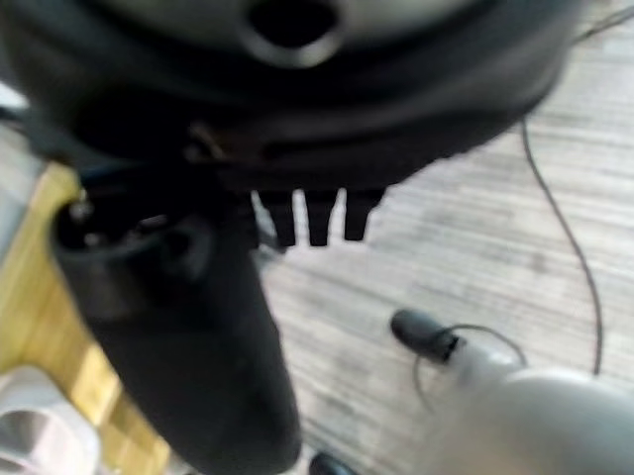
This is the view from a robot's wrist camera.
Prompt: Is the spot at (88, 269) at less than 4cm from the camera?
Response: No.

Prompt: How much distance separates the camera from the spot at (615, 86)?
Response: 51.2cm.

Prompt: Find the depth of the spot at (398, 149).
Response: 6.0cm.

Prompt: Give the 3D distance separating the spot at (88, 269) and the spot at (348, 213).
Response: 8.3cm.

Prompt: how far away is the spot at (89, 218) from the camera in this shot
Response: 7.0cm.

Prompt: How far are the spot at (462, 262) and the spot at (615, 86) from each other?
Response: 40.5cm.

Prompt: Which of the two, the spot at (462, 262) or the spot at (348, 213), is further from the camera?
Response: The spot at (462, 262).

